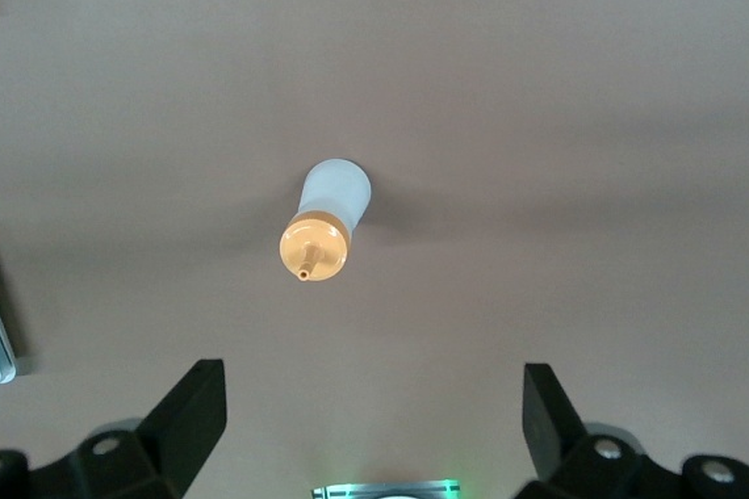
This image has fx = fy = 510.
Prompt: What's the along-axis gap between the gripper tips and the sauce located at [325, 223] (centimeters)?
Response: 22.8 cm

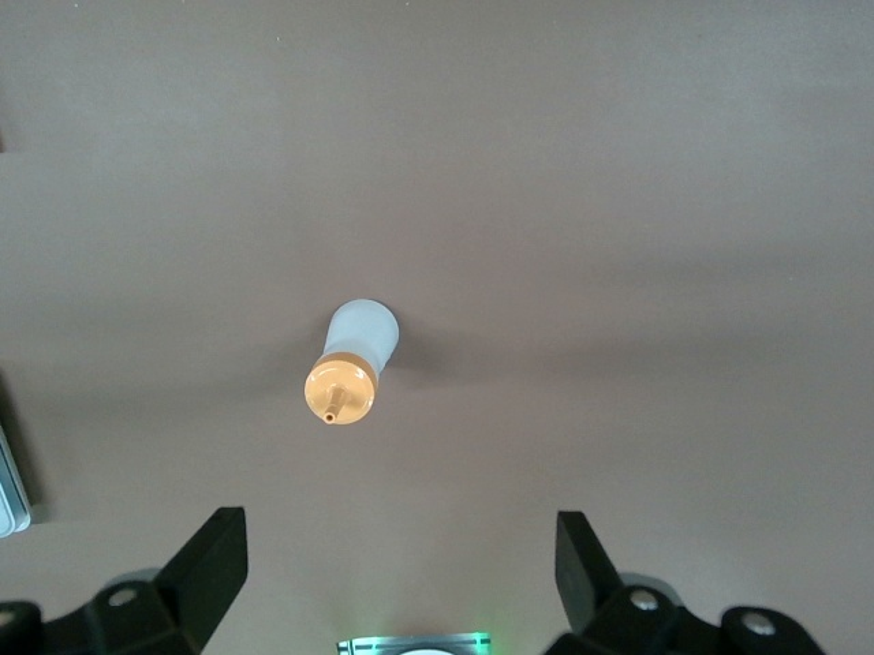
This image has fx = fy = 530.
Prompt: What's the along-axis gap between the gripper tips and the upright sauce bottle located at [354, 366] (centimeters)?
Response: 23.1 cm

